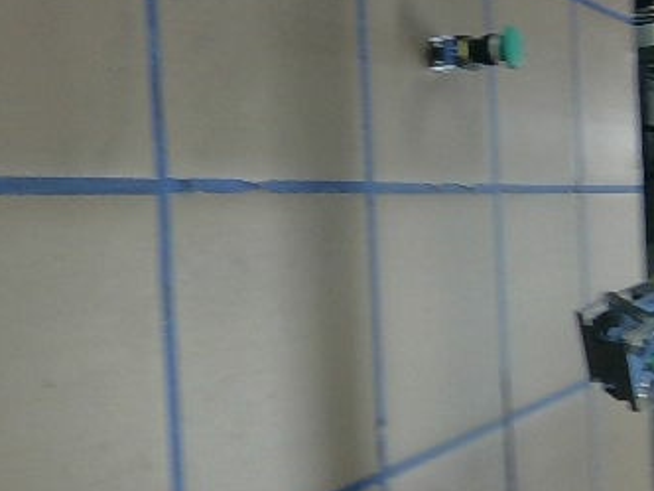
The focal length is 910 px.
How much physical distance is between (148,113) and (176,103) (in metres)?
0.025

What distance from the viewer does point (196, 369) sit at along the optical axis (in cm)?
59.8

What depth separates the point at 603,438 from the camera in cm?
119.8

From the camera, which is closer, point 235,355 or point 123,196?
point 123,196

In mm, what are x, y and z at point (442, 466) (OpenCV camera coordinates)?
(107, 206, 863)

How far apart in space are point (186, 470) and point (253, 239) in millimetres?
164

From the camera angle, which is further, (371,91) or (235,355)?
(371,91)

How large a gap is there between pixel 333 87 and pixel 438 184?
0.181 meters

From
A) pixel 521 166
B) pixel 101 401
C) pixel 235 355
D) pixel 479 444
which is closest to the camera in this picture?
pixel 101 401

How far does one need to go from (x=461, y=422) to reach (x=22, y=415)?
0.506m

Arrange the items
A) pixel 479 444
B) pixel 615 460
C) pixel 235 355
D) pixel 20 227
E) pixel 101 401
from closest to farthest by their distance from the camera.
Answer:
pixel 20 227
pixel 101 401
pixel 235 355
pixel 479 444
pixel 615 460

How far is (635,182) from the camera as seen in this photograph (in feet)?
4.288

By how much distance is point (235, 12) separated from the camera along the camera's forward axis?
2.058 ft

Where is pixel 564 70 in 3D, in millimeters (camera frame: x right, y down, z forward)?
(284, -210, 1106)

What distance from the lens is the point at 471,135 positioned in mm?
913

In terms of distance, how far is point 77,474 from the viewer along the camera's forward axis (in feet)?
1.705

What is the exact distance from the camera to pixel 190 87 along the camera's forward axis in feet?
1.946

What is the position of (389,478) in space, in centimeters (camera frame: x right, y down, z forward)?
(5.3, 19.9, 79.0)

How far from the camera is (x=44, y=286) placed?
0.500m

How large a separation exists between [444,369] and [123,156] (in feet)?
1.411

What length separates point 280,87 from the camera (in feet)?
2.193

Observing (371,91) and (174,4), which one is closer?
(174,4)

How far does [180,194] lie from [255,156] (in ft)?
0.263
